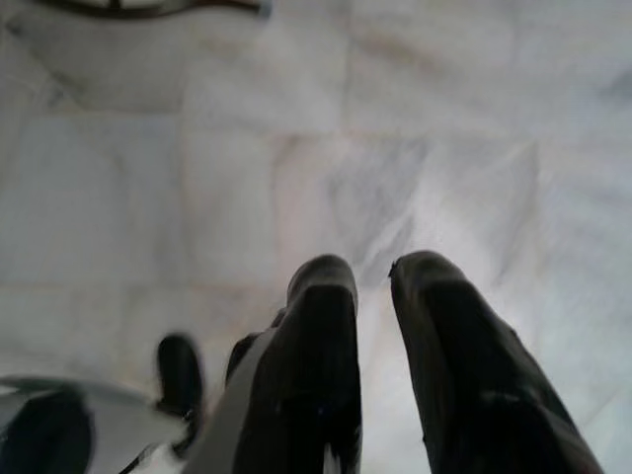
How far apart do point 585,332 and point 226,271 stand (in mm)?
609

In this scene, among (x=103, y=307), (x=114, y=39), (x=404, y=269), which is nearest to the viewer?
(x=404, y=269)

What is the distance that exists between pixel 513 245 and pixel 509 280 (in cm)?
6.0

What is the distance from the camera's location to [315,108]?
66.5 centimetres

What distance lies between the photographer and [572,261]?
673 millimetres

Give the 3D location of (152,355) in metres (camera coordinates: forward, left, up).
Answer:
(0.660, 0.272, -0.202)

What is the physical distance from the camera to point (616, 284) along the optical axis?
67.0 cm

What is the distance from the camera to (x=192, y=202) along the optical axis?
65.8cm

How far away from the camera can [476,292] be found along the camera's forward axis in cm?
7.7

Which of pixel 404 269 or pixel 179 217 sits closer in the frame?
pixel 404 269

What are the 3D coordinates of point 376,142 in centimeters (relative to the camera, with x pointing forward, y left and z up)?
(66.9, -10.1, 15.1)

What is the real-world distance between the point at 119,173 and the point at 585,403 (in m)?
0.874

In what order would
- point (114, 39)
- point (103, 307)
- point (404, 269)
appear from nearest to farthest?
1. point (404, 269)
2. point (103, 307)
3. point (114, 39)

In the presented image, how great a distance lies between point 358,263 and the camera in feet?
2.205

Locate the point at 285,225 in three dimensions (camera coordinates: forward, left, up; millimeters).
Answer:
(666, 51, 12)

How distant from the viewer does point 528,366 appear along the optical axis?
67 millimetres

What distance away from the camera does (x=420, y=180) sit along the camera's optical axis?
67.3 centimetres

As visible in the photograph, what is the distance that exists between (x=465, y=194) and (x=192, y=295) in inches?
19.26

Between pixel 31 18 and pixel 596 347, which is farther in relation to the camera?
pixel 31 18

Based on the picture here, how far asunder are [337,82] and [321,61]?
0.044 metres

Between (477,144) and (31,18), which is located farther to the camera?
(31,18)

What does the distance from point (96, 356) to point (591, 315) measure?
2.715 feet

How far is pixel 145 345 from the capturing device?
0.658 meters
